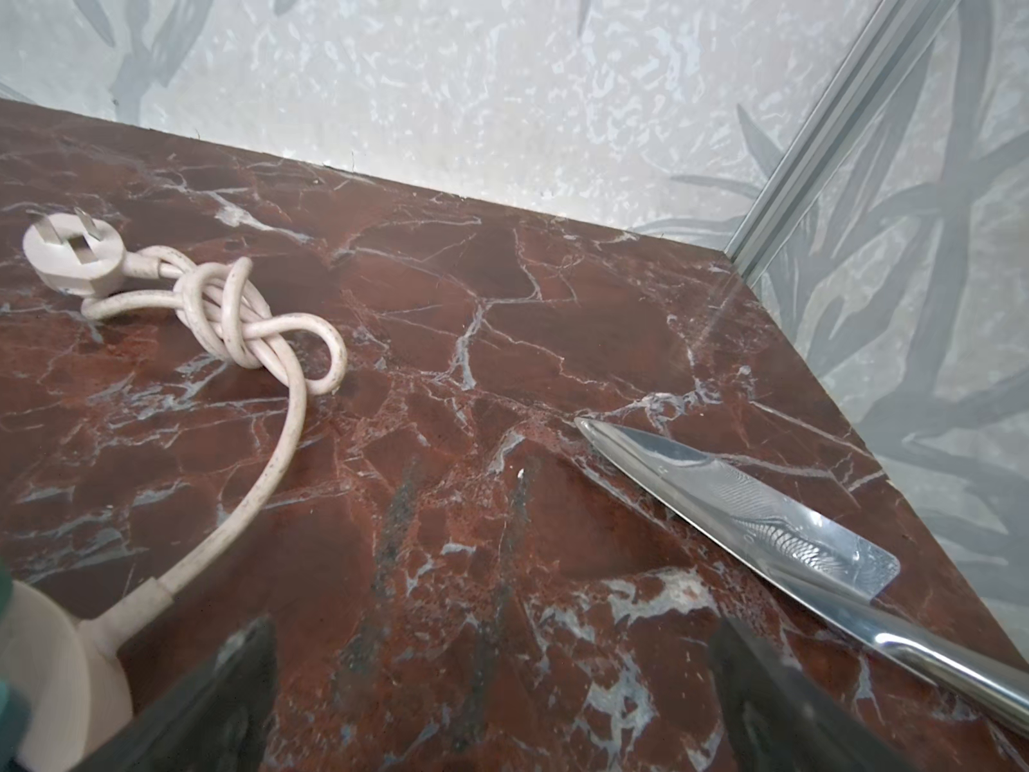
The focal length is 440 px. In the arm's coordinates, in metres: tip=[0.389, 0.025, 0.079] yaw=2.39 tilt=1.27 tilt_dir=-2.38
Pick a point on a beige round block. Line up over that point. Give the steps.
Beige round block: at (54, 661)
Where the gripper would land: (441, 717)
Offset right in the image ≈ -0.104 m
Offset up in the image ≈ 0.003 m
Image right, in the arm's axes = (cos(yaw), sin(yaw)) = (cos(2.39), sin(2.39)) = (-0.731, 0.683)
Image up, in the arm's axes = (-sin(yaw), cos(yaw)) = (-0.683, -0.731)
Move = offset right · image right + offset up · image up = -0.104 · (-0.731, 0.683) + 0.003 · (-0.683, -0.731) = (0.074, -0.073) m
Target = tip + move = (0.389, 0.025) + (0.074, -0.073) = (0.463, -0.048) m
Distance to move = √(0.074² + (-0.073)²) = 0.104 m
Lined up before the move (within 0.02 m)? 0.104 ≥ 0.02, so no
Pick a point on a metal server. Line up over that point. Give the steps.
Metal server: at (749, 515)
Where the gripper would land: (441, 717)
Offset right in the image ≈ 0.138 m
Offset up in the image ≈ 0.074 m
Image right, in the arm's axes = (cos(yaw), sin(yaw)) = (cos(2.39), sin(2.39)) = (-0.731, 0.683)
Image up, in the arm's axes = (-sin(yaw), cos(yaw)) = (-0.683, -0.731)
Move = offset right · image right + offset up · image up = 0.138 · (-0.731, 0.683) + 0.074 · (-0.683, -0.731) = (-0.151, 0.040) m
Target = tip + move = (0.389, 0.025) + (-0.151, 0.040) = (0.238, 0.065) m
Distance to move = √((-0.151)² + 0.040²) = 0.156 m
Lined up before the move (within 0.02 m)? 0.156 ≥ 0.02, so no
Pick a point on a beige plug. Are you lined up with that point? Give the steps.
Beige plug: at (71, 258)
Where the gripper would land: (441, 717)
Offset right in the image ≈ -0.190 m
Offset up in the image ≈ 0.156 m
Image right, in the arm's axes = (cos(yaw), sin(yaw)) = (cos(2.39), sin(2.39)) = (-0.731, 0.683)
Image up, in the arm's axes = (-sin(yaw), cos(yaw)) = (-0.683, -0.731)
Move = offset right · image right + offset up · image up = -0.190 · (-0.731, 0.683) + 0.156 · (-0.683, -0.731) = (0.032, -0.244) m
Target = tip + move = (0.389, 0.025) + (0.032, -0.244) = (0.421, -0.219) m
Distance to move = √(0.032² + (-0.244)²) = 0.246 m
Lined up (within 0.02 m)? 0.246 ≥ 0.02, so no
